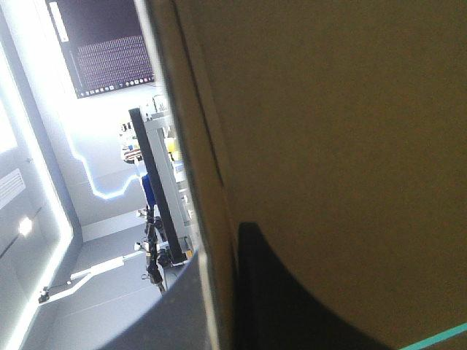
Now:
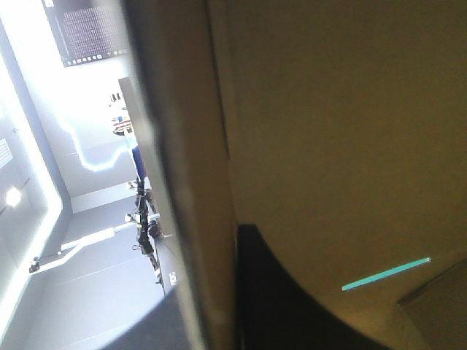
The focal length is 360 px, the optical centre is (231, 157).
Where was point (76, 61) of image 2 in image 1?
[89, 92]
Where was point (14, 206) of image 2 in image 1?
[25, 235]
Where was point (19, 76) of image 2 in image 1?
[34, 108]
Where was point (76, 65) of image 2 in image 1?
[89, 96]
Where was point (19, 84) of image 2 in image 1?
[34, 116]
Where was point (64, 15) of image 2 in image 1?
[78, 49]
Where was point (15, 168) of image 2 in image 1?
[28, 197]
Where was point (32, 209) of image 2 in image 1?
[43, 238]
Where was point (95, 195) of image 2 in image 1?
[105, 224]
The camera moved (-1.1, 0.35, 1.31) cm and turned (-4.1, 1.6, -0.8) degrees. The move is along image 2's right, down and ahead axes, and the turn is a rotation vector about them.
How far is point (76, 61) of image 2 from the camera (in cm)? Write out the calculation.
In image 1: (89, 92)
Lens distortion: small
With the camera's turn undone = (89, 92) rotated by (4.1, -1.6, 0.8) degrees = (76, 62)
Parallax in y = 62 - 61 = 1 px, too small to triangulate
Depth by eye ≈ 475.9 cm
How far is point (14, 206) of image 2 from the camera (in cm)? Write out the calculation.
In image 1: (25, 235)
Lens distortion: small
With the camera's turn undone = (25, 235) rotated by (4.1, -1.6, 0.8) degrees = (13, 207)
Parallax in x = 13 - 14 = -1 px, too small to triangulate
Depth by eye ≈ 413.9 cm
